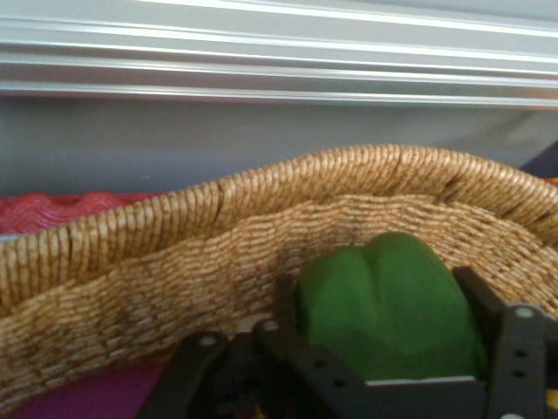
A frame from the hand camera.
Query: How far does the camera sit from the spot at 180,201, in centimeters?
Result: approximately 16.0 cm
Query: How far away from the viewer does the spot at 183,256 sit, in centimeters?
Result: approximately 18.5 cm
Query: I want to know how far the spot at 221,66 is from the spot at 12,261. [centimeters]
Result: approximately 27.0 cm
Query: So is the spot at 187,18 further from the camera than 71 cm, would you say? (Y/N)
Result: N
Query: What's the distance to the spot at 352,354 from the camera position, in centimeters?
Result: approximately 15.0 cm
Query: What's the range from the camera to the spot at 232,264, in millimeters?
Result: approximately 206 mm
